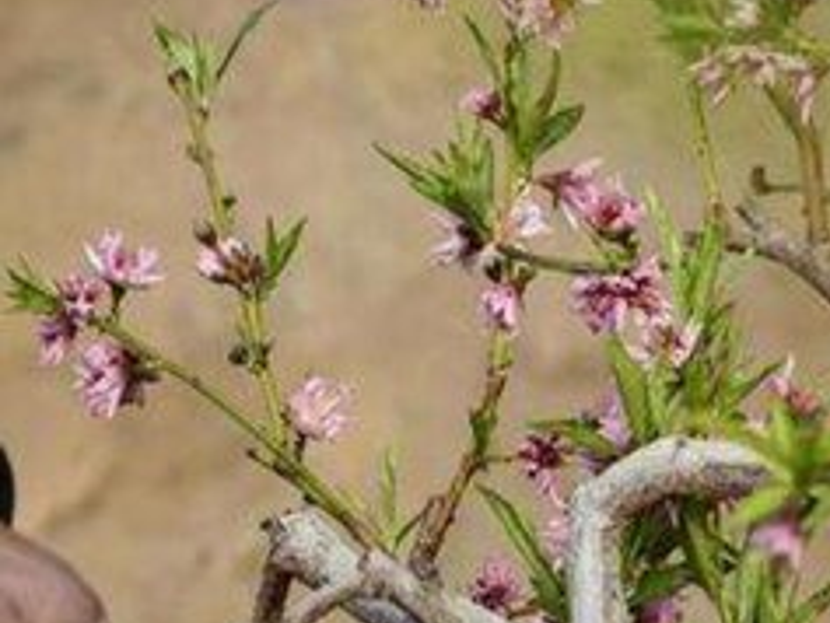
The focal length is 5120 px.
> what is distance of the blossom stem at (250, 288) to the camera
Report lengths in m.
2.27 meters
